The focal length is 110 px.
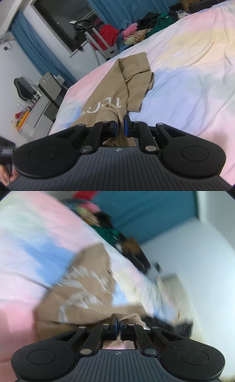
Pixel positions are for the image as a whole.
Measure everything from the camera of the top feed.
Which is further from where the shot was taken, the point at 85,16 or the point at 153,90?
the point at 85,16

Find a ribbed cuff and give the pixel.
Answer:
[107,114]

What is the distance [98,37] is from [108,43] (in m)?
0.139

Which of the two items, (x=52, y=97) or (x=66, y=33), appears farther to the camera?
(x=66, y=33)

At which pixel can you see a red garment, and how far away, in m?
[107, 35], 1.184 m

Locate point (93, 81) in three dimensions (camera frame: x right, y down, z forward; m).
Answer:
(-0.136, -0.053, 0.563)

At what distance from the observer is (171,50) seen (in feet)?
1.139

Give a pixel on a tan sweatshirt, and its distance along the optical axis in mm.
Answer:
(132,76), 357 mm

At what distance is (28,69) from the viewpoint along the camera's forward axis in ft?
4.802

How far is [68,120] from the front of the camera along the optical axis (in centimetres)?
44.0

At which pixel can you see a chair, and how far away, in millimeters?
(51, 85), 1295 millimeters

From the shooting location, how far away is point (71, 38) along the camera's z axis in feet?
5.292

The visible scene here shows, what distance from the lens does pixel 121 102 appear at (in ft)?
0.952

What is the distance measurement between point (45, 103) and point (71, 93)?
0.905 metres

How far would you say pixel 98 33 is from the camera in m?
1.140

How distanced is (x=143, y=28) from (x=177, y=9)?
0.750 metres

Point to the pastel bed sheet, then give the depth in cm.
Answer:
(191, 73), 23.4 cm

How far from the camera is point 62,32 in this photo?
1529mm

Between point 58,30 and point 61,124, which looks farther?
point 58,30

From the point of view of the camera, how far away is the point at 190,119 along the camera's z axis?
0.552ft

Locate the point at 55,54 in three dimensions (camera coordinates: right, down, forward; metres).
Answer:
(-1.156, -0.680, 1.652)

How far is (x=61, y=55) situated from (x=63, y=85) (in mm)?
543
